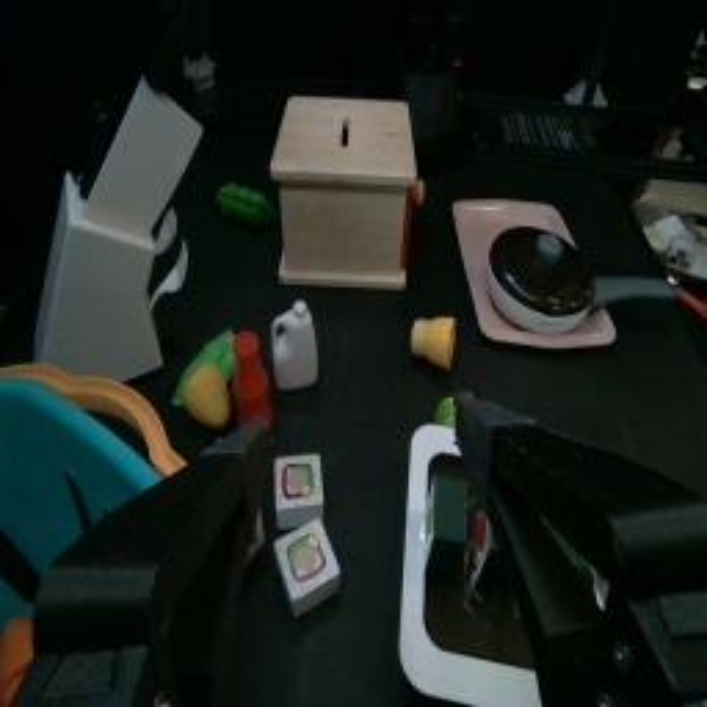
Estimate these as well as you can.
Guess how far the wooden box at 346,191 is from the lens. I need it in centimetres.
44 centimetres

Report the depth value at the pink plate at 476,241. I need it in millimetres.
552 millimetres

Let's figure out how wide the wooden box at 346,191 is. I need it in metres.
0.13 metres

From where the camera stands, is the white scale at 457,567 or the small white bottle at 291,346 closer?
the white scale

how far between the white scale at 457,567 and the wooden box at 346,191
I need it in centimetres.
29 centimetres

